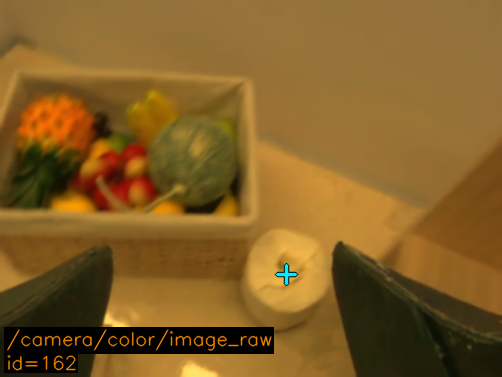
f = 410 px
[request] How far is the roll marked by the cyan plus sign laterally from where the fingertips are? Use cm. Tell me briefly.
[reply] Roughly 8.1 cm to the right.
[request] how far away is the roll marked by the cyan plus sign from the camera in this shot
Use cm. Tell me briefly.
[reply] About 52.2 cm from the camera.
